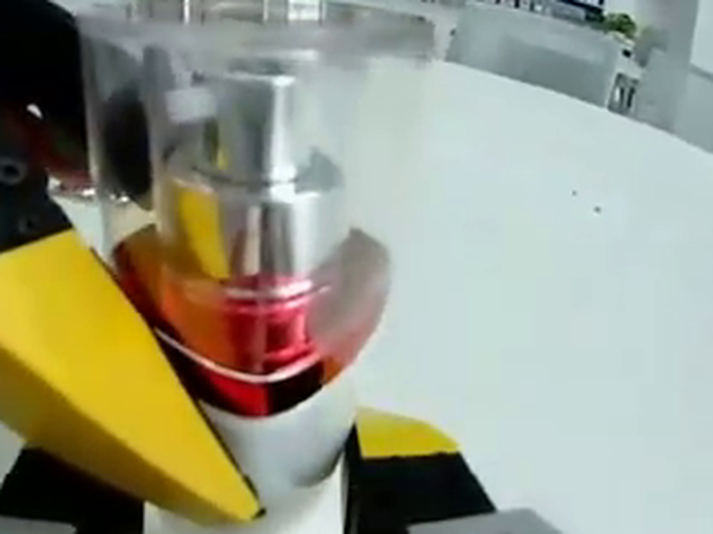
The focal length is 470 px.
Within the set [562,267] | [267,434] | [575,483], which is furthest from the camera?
[562,267]

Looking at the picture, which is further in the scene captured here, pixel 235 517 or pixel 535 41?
pixel 535 41

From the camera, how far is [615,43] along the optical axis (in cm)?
90.5

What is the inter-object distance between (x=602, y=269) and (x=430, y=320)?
6.62 inches

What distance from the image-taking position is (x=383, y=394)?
0.215 metres

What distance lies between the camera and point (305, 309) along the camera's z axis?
65mm

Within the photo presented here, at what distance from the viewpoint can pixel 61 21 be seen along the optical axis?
7.7 centimetres

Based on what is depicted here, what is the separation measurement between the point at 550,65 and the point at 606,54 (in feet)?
0.487

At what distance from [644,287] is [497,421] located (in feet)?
0.657

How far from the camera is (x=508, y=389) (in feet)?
0.741

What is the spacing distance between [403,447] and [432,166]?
37.9 cm

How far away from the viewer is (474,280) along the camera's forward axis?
299 mm

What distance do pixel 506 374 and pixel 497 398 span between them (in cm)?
1.9

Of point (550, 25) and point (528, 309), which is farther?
point (550, 25)

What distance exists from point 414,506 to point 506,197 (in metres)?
0.368

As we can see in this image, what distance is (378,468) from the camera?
3.42 inches

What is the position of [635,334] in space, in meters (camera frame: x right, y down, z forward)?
(0.189, 0.050, 0.273)

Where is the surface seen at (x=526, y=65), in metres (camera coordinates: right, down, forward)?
(0.430, -0.455, 1.006)

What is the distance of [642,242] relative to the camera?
0.380m

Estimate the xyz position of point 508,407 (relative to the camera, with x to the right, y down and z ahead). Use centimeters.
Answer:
(7.7, 6.9, 21.7)

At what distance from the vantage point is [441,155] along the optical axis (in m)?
0.471

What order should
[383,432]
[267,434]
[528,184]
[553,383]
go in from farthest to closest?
[528,184], [553,383], [383,432], [267,434]

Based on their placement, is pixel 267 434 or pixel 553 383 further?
pixel 553 383
